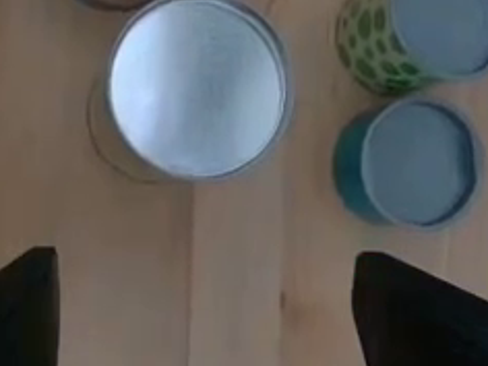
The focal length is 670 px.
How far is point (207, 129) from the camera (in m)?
0.24
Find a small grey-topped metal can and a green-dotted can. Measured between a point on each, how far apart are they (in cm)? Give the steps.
Small grey-topped metal can: pixel (189, 106), depth: about 23.6 cm
Green-dotted can: pixel (429, 19), depth: about 29.8 cm
Offset in the image plane: about 11.9 cm
Depth offset = 29.8 - 23.6 = 6.2 cm
Straight-line distance = sqrt(offset in the image plane^2 + depth offset^2) = sqrt(11.9^2 + 6.2^2) = 13.4 cm
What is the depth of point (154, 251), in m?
0.33
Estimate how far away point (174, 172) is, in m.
0.23
